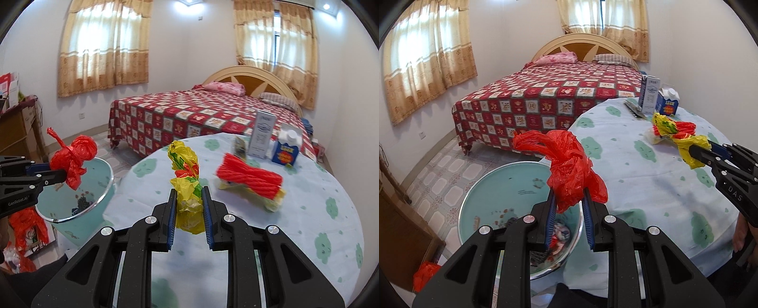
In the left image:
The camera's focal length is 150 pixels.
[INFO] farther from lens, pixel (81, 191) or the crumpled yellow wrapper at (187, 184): pixel (81, 191)
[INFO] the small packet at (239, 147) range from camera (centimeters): 39.9
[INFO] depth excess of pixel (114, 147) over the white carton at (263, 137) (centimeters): 124.0
